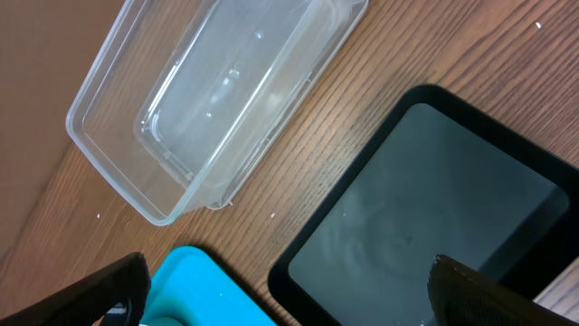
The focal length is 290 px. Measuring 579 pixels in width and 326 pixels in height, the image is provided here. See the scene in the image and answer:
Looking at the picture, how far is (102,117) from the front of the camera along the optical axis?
45.6 centimetres

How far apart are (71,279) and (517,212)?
2.037 feet

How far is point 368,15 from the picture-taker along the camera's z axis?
32.0 centimetres

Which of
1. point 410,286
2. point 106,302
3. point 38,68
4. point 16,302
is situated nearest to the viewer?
point 106,302

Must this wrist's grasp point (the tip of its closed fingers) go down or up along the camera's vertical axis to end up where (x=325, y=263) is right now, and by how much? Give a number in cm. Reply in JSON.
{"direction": "down", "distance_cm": 7.9}

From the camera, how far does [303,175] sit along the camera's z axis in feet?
1.132

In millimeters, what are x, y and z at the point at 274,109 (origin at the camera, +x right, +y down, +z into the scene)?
(-14, -60, 335)

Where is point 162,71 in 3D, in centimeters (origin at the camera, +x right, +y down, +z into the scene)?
(-17.6, -12.7, 41.4)

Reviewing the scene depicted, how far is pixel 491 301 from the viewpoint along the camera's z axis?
0.217ft

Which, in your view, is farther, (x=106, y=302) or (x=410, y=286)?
(x=410, y=286)

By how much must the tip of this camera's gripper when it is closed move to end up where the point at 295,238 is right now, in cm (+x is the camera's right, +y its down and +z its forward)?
(1.0, 5.5, 24.9)

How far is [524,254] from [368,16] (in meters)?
0.282

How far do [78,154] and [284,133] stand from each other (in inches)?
14.12

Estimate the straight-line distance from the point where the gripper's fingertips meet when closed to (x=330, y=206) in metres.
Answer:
0.240

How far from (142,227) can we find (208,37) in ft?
0.934

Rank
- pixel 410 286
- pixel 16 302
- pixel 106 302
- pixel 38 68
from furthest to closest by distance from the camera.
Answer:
1. pixel 16 302
2. pixel 38 68
3. pixel 410 286
4. pixel 106 302

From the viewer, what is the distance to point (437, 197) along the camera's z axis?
0.963ft

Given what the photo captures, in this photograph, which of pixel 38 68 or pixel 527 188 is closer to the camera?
pixel 527 188

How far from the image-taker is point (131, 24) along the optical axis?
43.0cm

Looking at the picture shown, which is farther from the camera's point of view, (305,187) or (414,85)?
(305,187)

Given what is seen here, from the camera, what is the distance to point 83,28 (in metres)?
0.385

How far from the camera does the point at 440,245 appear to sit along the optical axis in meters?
0.293

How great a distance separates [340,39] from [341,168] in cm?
14.5

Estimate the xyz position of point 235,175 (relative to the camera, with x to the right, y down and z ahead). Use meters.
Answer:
(-0.063, 0.017, 0.363)

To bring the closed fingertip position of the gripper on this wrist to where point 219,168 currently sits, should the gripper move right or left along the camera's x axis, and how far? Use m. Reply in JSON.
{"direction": "left", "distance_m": 0.068}

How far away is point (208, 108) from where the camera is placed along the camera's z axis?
0.386m

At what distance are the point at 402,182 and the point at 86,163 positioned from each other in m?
0.471
